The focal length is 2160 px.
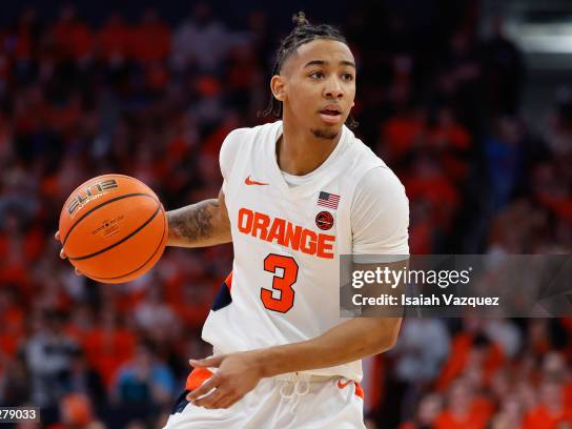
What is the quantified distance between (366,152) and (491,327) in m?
11.5

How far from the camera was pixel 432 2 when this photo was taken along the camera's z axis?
29973 mm

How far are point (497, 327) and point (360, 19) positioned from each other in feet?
26.5

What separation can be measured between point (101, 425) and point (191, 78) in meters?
9.76

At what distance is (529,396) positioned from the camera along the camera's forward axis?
59.7 feet

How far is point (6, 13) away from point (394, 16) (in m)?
5.95

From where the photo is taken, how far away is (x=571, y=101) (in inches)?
1052

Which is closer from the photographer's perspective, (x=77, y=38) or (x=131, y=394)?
(x=131, y=394)

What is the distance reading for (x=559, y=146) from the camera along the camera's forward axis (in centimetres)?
2419

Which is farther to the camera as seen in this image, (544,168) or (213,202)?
(544,168)

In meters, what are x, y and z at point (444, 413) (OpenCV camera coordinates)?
(1.35, 1.70, 18.36)

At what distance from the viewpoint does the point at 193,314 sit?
72.0 ft

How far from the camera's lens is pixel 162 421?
1851 cm

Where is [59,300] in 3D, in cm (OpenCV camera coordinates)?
(-234, 88, 2225)

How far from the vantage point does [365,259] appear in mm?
8329

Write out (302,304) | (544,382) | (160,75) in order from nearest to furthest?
(302,304) → (544,382) → (160,75)

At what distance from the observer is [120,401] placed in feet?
65.1

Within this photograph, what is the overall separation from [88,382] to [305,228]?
12.2 m

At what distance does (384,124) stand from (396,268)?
55.1ft

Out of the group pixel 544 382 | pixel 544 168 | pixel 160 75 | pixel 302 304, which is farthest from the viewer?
pixel 160 75

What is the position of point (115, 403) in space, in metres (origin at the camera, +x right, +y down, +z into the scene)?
(-1.56, 1.72, 19.65)

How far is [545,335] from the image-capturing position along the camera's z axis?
19755 mm

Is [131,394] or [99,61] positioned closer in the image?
[131,394]
